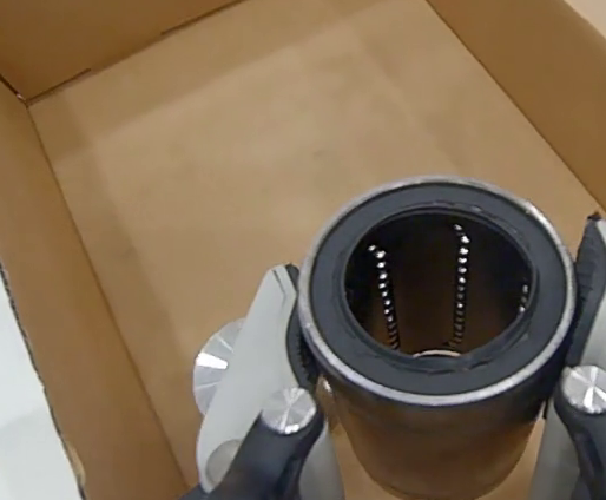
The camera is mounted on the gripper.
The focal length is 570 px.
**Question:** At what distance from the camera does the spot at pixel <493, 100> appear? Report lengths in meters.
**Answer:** 0.260

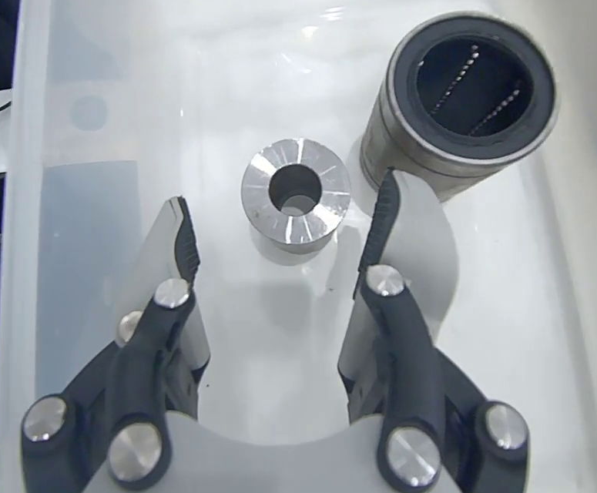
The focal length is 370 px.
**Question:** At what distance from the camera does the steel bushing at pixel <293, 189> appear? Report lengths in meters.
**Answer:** 0.146

